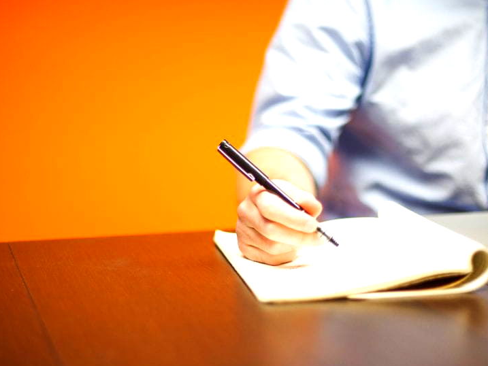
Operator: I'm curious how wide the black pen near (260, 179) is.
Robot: 1.1 centimeters
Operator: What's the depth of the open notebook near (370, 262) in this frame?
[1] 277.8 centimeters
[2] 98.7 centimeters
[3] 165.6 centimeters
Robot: [2] 98.7 centimeters
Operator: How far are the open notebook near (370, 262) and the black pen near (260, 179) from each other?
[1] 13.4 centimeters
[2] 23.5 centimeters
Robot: [1] 13.4 centimeters
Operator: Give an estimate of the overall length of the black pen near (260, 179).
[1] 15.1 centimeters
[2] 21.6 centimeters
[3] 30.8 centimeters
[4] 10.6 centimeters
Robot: [1] 15.1 centimeters
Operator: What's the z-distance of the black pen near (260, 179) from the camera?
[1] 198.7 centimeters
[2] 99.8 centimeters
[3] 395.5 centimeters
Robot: [2] 99.8 centimeters
